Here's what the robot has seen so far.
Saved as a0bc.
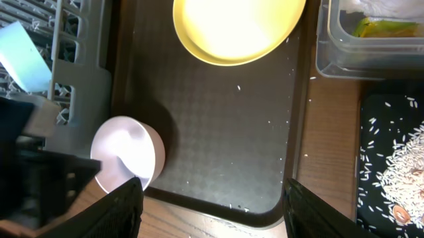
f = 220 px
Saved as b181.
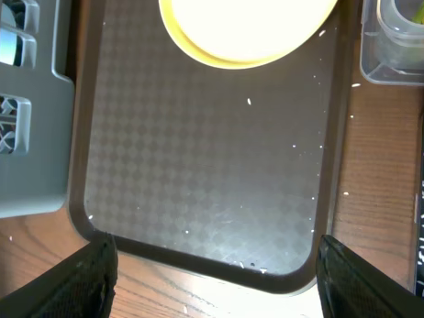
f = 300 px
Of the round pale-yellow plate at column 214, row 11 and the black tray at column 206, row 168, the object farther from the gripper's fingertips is the round pale-yellow plate.
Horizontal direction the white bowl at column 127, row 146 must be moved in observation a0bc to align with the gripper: right.
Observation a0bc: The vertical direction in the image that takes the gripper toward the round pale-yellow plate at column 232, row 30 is up.
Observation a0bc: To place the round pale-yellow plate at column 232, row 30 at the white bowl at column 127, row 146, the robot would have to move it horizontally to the left in the image.
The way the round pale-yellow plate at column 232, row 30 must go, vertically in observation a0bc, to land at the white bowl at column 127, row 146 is down.
